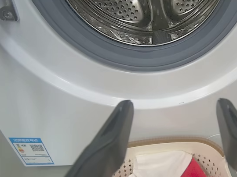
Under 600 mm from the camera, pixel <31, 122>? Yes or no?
Yes
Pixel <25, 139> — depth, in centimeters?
Around 52.7 cm.
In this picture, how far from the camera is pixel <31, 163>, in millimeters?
Pixel <31, 163> sits about 589 mm away.
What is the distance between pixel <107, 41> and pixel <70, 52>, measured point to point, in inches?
roughly 2.6 in
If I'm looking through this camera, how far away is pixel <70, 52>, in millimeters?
408 mm, roughly.
